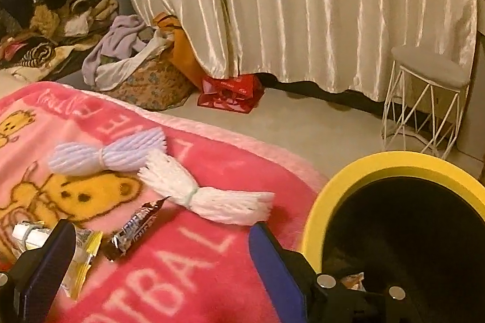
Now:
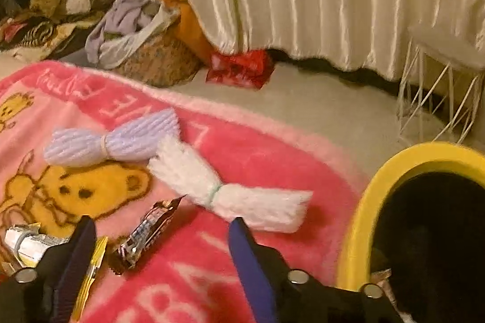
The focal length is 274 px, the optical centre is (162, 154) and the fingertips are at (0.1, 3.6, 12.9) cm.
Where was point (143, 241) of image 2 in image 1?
[133, 233]
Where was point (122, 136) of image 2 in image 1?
[116, 149]
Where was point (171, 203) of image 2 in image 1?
[156, 203]
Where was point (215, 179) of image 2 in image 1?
[194, 184]
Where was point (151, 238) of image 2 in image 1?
[139, 231]
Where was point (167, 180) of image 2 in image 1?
[153, 185]
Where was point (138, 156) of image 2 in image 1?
[130, 166]
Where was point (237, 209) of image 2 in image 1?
[209, 206]
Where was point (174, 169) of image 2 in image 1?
[160, 176]
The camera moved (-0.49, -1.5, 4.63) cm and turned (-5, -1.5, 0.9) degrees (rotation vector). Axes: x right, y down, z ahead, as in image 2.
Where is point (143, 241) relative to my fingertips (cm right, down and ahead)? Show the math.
In image 1: (133, 233)
Lens distortion: small
Corrected for the turn = (133, 233) rotated by (5, 1.5, -0.9) degrees = (142, 208)
Parallax in y = 208 - 241 = -33 px
Pixels from centre = 208 - 154 = 54 px
Depth = (focal length * move down - pixels from centre * move ahead) / parallax = (274 * (-1.5) - 54 * 4.63) / (-33) = (-411 - 250.02) / (-33) = -661.02 / (-33) = 20.0 cm
Right of the camera ~ -1.5 cm
Down from the camera ~ 6.6 cm
Offset = (right, down, depth) - fingertips = (-1.5, 6.6, 20.0) - (0.1, 3.6, 12.9) = (-1.6, 3.0, 7.1) cm
If I closed now, would that point be between the fingertips? no
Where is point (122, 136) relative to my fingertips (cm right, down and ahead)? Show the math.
In image 1: (116, 149)
Lens distortion: small
Corrected for the turn = (116, 149) rotated by (5, 1.5, -0.9) degrees = (123, 126)
Parallax in y = 126 - 136 = -10 px
Pixels from centre = 126 - 154 = -28 px
Depth = (focal length * move down - pixels from centre * move ahead) / parallax = (274 * (-1.5) - (-28) * 4.63) / (-10) = (-411 - (-129.64)) / (-10) = -281.36 / (-10) = 28.1 cm
Right of the camera = (x - centre x) * depth / focal length = (122 - 162) * 28.1 / 274 = -4.1 cm
Down from the camera = (y - centre y) * depth / focal length = (136 - 154) * 28.1 / 274 = -1.8 cm
Offset = (right, down, depth) - fingertips = (-4.1, -1.8, 28.1) - (0.1, 3.6, 12.9) = (-4.2, -5.4, 15.2) cm
If I closed now, would that point be between the fingertips? no
